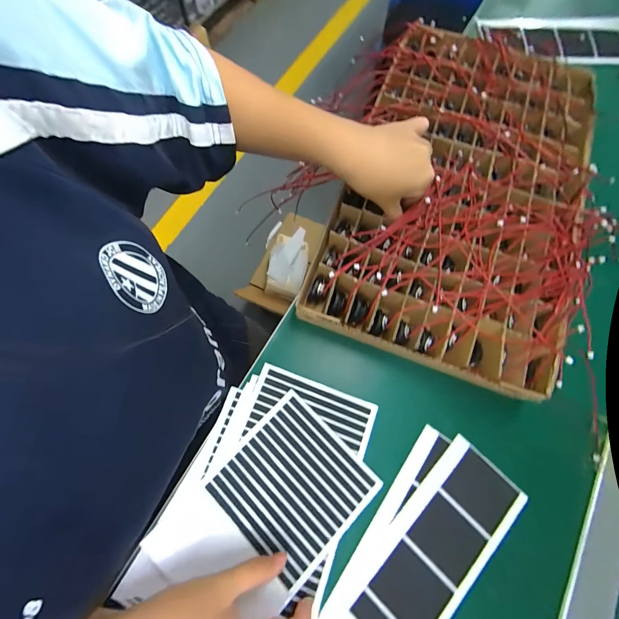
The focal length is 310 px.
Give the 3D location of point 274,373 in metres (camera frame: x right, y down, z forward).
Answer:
(-0.036, 0.066, 0.318)

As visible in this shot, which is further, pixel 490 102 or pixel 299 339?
pixel 490 102

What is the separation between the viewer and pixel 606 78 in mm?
482

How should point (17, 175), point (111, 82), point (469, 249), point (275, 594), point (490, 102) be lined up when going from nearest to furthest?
point (17, 175)
point (111, 82)
point (275, 594)
point (469, 249)
point (490, 102)

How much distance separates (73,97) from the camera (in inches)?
6.71

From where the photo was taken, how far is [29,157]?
0.470ft

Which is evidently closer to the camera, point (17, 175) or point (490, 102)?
point (17, 175)

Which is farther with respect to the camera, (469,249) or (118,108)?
(469,249)

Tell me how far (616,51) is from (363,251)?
1.878ft

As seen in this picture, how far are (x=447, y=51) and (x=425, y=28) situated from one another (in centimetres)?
4.5

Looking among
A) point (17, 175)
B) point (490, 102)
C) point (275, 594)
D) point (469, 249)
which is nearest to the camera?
point (17, 175)

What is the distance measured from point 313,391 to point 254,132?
26.0 centimetres

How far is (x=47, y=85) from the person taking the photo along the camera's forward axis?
0.159 meters

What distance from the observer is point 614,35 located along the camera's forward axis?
18.99 inches

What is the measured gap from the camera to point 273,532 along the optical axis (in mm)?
277

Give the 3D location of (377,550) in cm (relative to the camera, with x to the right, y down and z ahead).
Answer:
(6.1, 21.5, 27.4)

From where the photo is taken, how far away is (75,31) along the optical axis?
6.69 inches

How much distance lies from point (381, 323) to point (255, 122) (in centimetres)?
22.4

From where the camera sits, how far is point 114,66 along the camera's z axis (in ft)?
0.623

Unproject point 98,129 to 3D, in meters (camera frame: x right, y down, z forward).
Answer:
(-0.128, -0.109, 0.186)

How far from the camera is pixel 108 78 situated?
0.617ft

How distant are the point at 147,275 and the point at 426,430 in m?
0.288

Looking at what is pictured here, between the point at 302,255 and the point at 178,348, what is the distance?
0.631m
